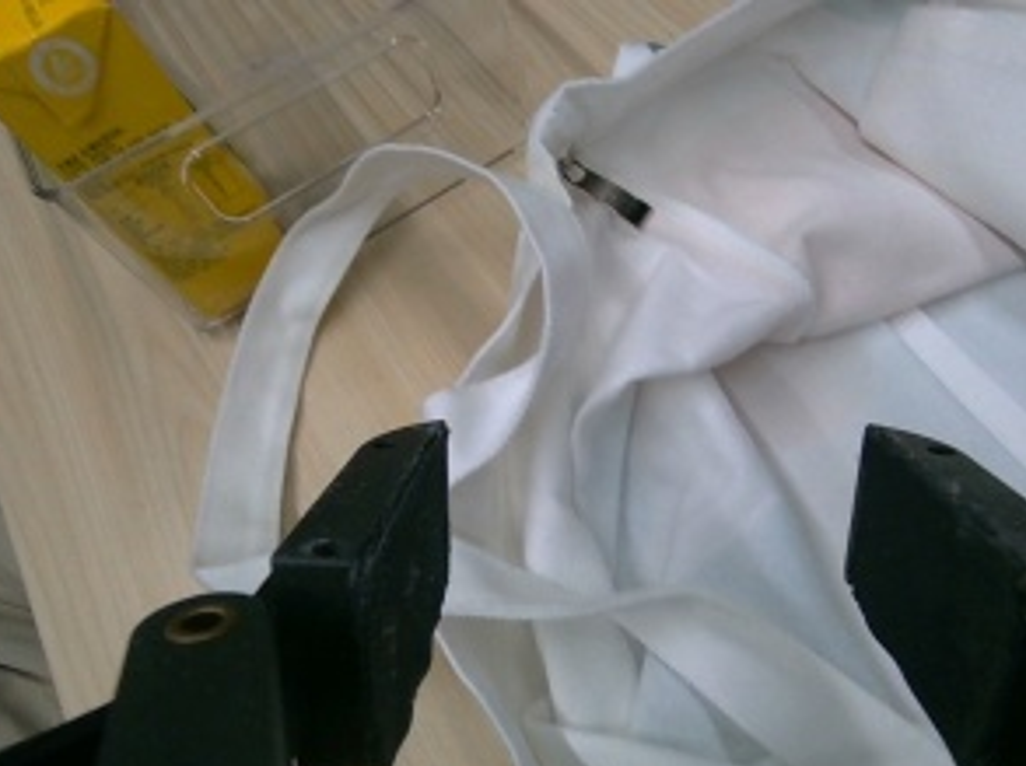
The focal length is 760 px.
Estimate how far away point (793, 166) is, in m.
0.25
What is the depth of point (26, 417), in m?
0.28
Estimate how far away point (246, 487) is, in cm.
24.1
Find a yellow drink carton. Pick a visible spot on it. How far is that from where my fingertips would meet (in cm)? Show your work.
Where the fingertips would meet: pixel (637, 463), depth ≈ 11.2 cm
Yellow drink carton: pixel (54, 61), depth ≈ 18.9 cm
Ahead = object depth - fingertip depth = 18.9 - 11.2 = 7.7 cm
Right of the fingertips ≈ -14.0 cm
Down from the fingertips ≈ -9.6 cm
Total distance = √(ahead² + right² + down²) = √(7.7² + (-14.0)² + (-9.6)²) = 18.6 cm
